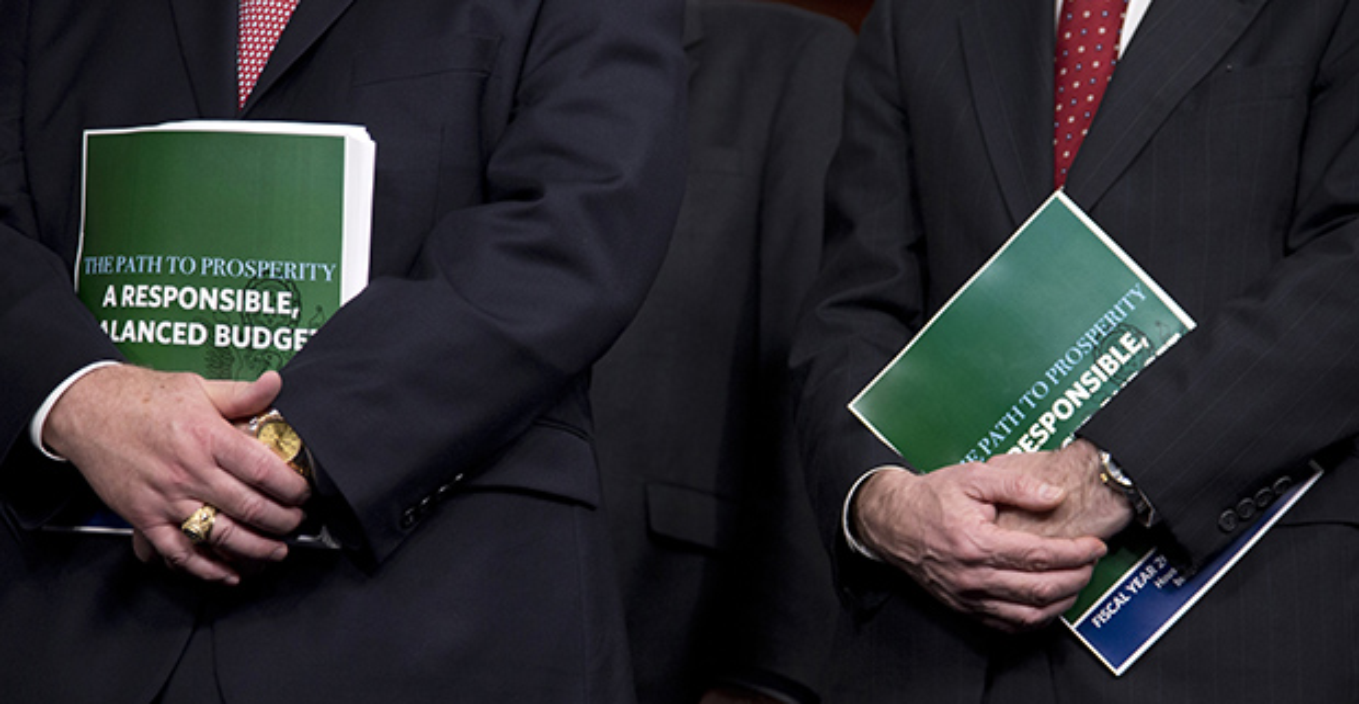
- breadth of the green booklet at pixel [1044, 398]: 23 centimetres
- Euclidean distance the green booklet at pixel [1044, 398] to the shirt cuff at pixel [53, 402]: 71 centimetres
